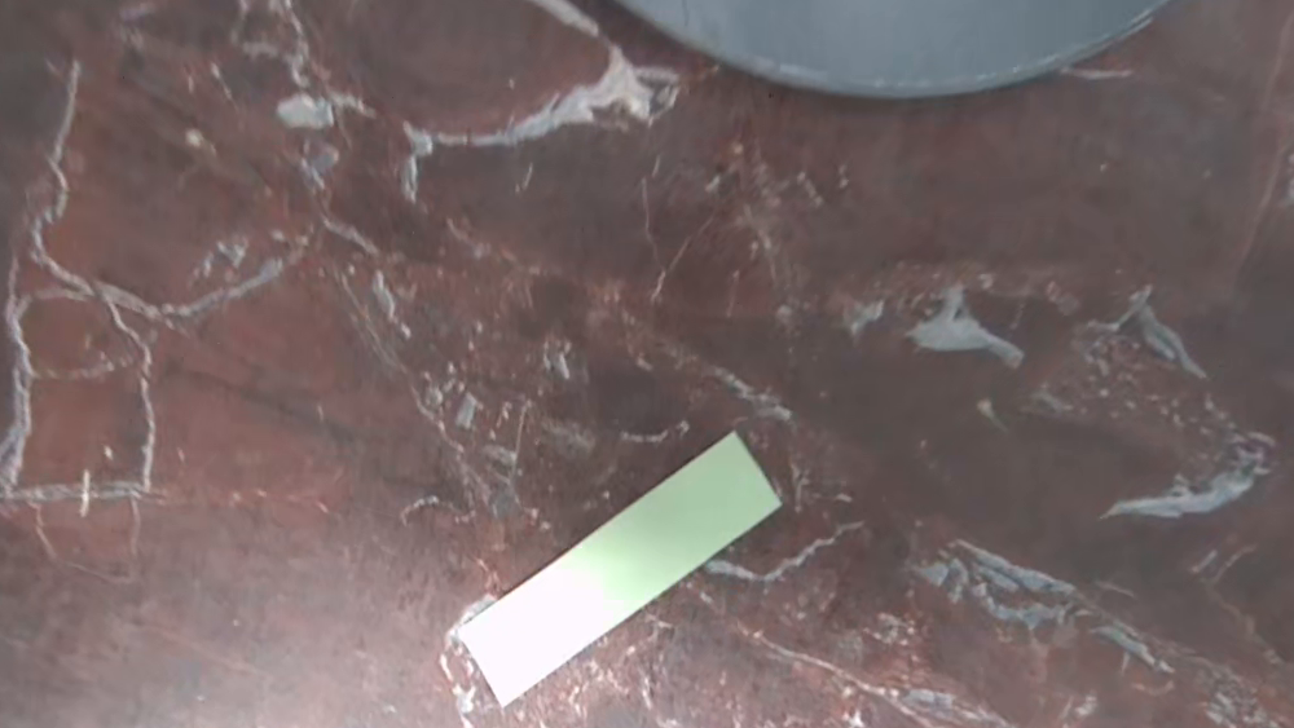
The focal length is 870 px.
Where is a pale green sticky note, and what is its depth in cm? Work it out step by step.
Pixel: (712, 501)
Edge pixels: (480, 667), (759, 468)
Span in pixels = sqrt((759 - 480)^2 + (667 - 468)^2) = 343 px
Physical span: about 7.6 cm
Distance = focal length * physical span / span in pixels = 870 * 7.6 / 343 = 19.3 cm
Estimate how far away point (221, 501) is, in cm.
20.1
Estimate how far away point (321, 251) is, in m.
0.20
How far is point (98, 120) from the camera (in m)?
0.20
